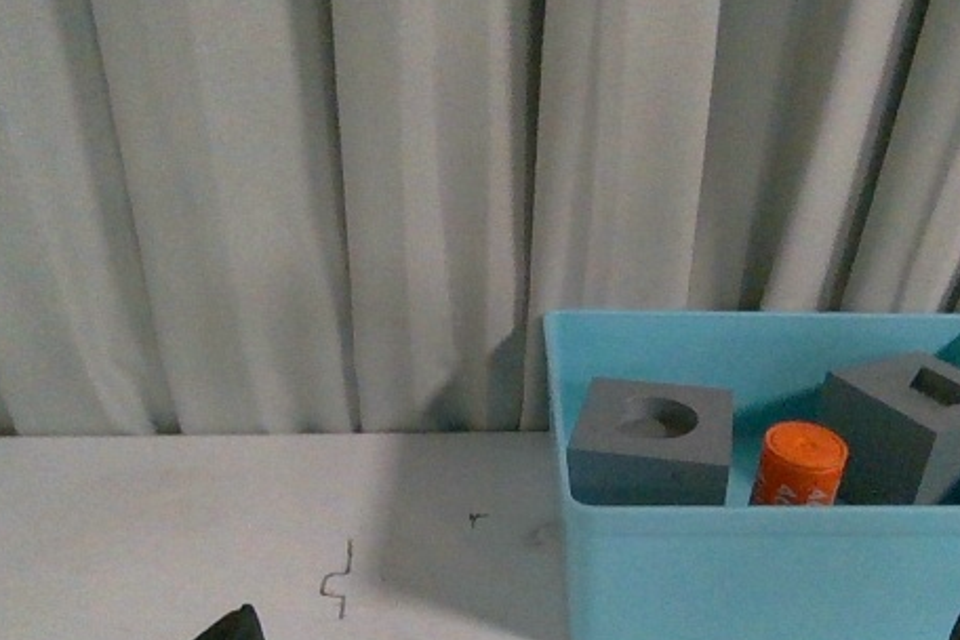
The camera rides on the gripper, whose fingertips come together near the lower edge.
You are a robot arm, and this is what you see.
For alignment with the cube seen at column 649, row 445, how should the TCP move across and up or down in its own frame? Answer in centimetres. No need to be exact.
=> The sideways and vertical offset from the gripper's axis to the cube seen at column 649, row 445 is 7 centimeters to the right and 16 centimeters down.
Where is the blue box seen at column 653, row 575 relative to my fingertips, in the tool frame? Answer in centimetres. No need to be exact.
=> The gripper should go 6 centimeters to the right, 19 centimeters down and 24 centimeters forward.
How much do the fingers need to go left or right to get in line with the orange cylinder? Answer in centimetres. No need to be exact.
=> 15 centimeters to the right, roughly.
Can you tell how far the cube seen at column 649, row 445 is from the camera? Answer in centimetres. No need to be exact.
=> About 46 centimeters from the camera.
